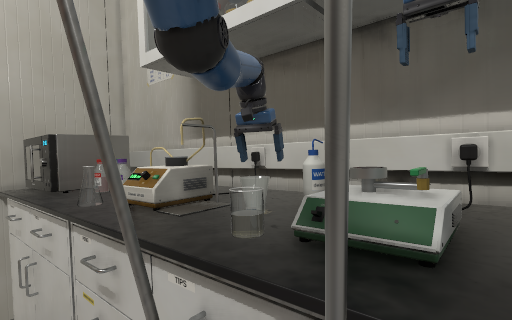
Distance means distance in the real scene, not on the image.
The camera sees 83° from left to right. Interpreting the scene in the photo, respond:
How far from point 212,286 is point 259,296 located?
101 mm

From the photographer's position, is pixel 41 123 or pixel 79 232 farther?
pixel 41 123

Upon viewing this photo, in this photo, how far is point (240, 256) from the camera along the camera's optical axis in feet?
1.57

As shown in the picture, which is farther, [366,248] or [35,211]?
[35,211]

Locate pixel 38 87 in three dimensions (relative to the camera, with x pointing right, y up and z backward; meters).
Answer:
(-1.343, 0.448, -1.803)

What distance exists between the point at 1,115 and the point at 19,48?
416 millimetres

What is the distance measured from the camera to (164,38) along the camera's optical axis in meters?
0.37

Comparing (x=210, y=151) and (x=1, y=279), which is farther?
(x=1, y=279)

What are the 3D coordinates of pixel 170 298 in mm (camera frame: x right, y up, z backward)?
(-167, -271, -571)

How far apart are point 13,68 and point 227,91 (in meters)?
1.31

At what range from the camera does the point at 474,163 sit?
80.1 cm

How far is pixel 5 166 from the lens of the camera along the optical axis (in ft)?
5.51

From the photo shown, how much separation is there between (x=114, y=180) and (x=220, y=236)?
0.49 meters

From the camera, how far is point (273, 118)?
737mm

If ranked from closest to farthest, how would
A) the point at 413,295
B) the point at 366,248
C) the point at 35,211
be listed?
the point at 413,295
the point at 366,248
the point at 35,211

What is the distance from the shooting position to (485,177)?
2.699ft

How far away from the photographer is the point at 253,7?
36.74 inches

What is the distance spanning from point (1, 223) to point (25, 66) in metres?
0.93

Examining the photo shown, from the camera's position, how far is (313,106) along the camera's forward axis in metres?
1.17

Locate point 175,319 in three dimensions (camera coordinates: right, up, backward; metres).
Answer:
(-0.155, -0.307, -0.562)

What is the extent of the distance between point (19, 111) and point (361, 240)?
2.06 meters

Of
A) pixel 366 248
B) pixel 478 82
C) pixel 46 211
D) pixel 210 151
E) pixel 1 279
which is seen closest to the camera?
pixel 366 248

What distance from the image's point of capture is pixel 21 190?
164.3cm
